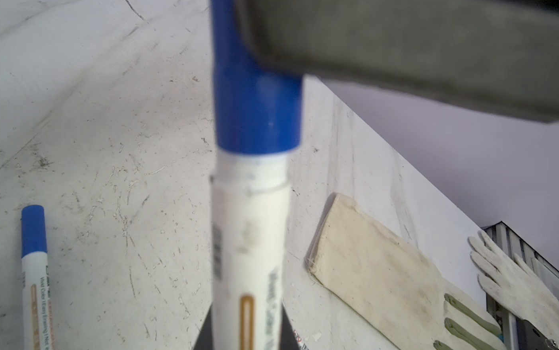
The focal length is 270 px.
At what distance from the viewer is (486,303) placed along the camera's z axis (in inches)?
16.29

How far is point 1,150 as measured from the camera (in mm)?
190

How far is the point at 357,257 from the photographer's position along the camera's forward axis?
0.323m

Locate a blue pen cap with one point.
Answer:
(255, 110)

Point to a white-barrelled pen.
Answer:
[249, 258]

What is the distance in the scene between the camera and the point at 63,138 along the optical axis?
0.221 meters

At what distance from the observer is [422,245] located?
1.350ft

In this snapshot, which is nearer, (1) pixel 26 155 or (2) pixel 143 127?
(1) pixel 26 155

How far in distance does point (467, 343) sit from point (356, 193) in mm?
192

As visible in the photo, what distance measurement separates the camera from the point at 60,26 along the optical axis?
286mm

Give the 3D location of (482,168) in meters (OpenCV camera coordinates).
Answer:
(0.377, -0.014, 0.556)

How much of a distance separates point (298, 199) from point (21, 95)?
0.990 ft

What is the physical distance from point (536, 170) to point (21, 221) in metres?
0.717

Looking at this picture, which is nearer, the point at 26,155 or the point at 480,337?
the point at 26,155

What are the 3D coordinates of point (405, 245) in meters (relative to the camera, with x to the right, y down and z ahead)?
(0.158, 0.084, 0.371)

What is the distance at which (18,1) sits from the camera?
0.895 ft

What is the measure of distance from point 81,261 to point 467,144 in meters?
0.625

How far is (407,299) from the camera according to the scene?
12.79 inches

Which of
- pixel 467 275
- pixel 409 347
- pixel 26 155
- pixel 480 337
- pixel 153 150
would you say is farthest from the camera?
pixel 467 275
